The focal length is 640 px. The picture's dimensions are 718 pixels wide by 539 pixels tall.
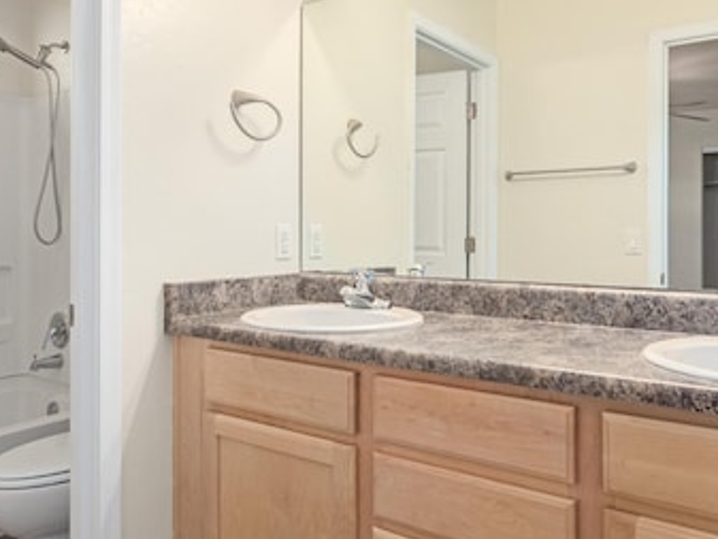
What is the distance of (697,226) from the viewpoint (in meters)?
1.58

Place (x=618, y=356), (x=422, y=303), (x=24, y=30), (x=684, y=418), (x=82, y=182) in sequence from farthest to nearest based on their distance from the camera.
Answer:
(x=24, y=30)
(x=422, y=303)
(x=82, y=182)
(x=618, y=356)
(x=684, y=418)

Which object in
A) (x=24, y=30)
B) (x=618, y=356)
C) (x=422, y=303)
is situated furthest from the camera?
(x=24, y=30)

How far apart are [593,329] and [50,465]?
165 cm

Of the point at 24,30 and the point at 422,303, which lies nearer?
the point at 422,303

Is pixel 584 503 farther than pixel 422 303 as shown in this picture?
No

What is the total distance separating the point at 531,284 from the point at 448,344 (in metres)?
0.49

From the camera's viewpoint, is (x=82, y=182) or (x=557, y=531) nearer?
(x=557, y=531)

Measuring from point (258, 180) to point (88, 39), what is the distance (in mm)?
645

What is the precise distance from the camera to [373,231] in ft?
6.91

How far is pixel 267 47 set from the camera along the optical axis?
77.9 inches

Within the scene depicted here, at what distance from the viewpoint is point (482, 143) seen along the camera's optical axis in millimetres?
1937

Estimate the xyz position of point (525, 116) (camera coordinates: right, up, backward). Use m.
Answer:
(0.48, 0.44, -1.86)

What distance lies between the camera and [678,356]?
1.25 metres

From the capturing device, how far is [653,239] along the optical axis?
5.43 ft

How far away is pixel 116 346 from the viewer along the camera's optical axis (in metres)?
1.57

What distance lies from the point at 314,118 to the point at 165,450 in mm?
1135

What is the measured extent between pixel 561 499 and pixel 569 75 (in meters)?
1.15

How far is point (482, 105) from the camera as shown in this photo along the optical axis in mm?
1931

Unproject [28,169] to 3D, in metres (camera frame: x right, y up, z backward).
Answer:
(-1.63, 0.49, -3.07)

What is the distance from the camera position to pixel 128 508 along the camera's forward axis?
163 cm

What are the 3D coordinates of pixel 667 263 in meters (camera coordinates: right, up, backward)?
(0.75, 0.02, -1.62)

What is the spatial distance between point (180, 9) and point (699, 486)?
1.58 meters
